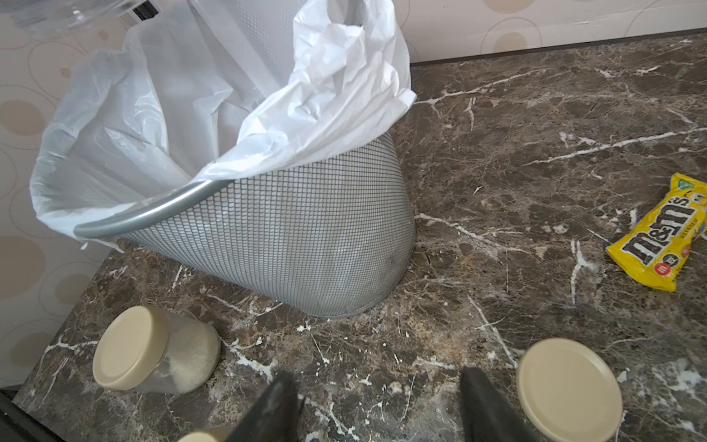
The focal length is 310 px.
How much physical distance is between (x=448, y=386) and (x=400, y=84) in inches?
11.15

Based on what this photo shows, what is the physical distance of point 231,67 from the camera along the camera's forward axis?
33.6 centimetres

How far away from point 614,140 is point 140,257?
0.802 metres

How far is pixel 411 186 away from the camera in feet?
1.485

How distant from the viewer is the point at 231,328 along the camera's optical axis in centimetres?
46.0

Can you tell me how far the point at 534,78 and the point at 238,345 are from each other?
22.93 inches

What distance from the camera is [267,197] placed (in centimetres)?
19.5

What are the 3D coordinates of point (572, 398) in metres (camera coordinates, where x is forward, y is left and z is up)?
(0.260, -0.196, -0.147)

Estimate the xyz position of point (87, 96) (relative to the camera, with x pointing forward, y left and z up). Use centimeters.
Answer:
(27.1, 22.0, 9.7)

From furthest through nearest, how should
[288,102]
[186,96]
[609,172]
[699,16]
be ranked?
[699,16]
[609,172]
[186,96]
[288,102]

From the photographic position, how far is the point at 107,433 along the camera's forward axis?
1.512ft

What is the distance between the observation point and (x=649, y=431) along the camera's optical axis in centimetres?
24.1

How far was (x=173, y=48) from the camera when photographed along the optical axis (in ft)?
0.993

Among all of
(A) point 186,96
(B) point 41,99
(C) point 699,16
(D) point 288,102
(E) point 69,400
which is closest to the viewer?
(D) point 288,102

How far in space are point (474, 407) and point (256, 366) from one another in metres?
0.393

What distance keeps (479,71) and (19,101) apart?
82.3cm

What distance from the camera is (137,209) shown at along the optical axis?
0.160 metres

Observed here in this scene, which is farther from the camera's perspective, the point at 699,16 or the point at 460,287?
the point at 699,16

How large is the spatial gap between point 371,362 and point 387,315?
54 millimetres

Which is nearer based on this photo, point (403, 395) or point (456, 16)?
point (403, 395)

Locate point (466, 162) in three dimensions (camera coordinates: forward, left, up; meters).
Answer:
(0.434, -0.168, 0.081)

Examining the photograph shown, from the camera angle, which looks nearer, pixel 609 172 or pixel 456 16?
pixel 609 172

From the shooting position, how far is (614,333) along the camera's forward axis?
0.279 metres
